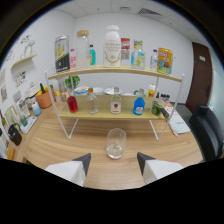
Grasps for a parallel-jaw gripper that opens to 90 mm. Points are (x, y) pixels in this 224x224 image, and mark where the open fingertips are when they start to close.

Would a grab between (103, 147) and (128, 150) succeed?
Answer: No

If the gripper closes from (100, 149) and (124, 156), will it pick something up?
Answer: No

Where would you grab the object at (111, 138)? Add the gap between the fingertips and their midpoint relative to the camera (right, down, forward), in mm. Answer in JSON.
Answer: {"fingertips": [[104, 139], [128, 141]], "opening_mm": 83, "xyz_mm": [16, 96, 294]}

